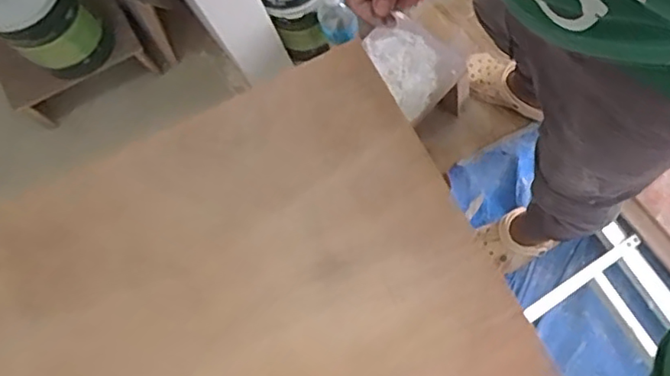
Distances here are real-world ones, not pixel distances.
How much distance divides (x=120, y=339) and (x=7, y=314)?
114 millimetres

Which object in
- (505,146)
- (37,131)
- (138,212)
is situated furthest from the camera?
(37,131)

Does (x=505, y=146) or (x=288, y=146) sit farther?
(x=505, y=146)

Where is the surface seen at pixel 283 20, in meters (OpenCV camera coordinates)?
(-0.100, -0.369, 1.384)

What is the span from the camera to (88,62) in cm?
153.0

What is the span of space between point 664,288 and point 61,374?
1.095 metres

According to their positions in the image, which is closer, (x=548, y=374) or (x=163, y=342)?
(x=548, y=374)

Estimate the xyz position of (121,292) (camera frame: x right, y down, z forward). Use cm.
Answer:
(-21.0, 10.7, 68.5)

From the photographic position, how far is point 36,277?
0.707m

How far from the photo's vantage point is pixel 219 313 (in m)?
0.662

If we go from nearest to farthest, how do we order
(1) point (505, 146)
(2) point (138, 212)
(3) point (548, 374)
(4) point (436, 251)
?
(3) point (548, 374) < (4) point (436, 251) < (2) point (138, 212) < (1) point (505, 146)

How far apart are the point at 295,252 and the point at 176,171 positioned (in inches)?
6.45

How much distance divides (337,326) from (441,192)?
0.592ft

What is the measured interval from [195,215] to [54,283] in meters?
0.154

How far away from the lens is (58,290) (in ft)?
2.289

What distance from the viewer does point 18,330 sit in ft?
2.257

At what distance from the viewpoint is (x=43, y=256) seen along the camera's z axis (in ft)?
2.341

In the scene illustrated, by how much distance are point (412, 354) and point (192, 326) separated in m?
0.228

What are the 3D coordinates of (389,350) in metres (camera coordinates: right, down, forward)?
(0.058, 0.165, 0.614)

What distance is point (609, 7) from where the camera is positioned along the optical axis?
1.121 ft

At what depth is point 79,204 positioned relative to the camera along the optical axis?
729mm

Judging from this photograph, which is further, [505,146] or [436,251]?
[505,146]

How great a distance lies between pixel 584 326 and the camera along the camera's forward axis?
4.012ft
